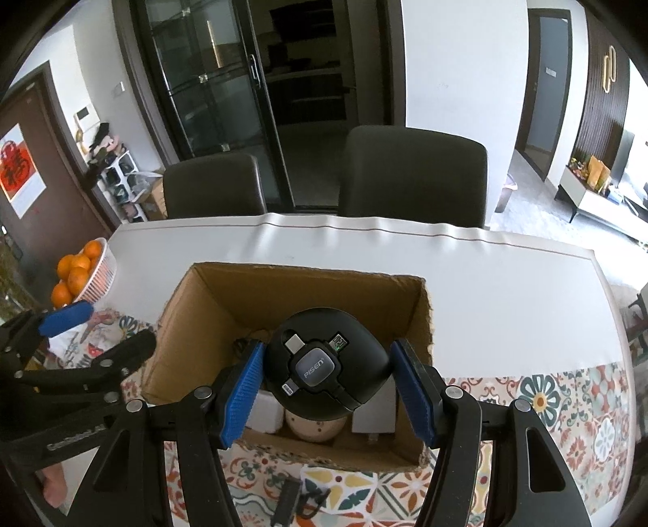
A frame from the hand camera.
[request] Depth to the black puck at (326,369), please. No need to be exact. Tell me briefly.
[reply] About 99mm.
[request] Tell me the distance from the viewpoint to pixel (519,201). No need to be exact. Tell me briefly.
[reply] About 1585mm.
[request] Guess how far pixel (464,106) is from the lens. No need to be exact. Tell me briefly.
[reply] Looks like 824mm.
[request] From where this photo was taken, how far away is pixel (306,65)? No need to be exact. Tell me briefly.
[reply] It's 2137mm away.
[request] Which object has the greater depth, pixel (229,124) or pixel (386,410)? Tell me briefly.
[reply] My answer is pixel (229,124).
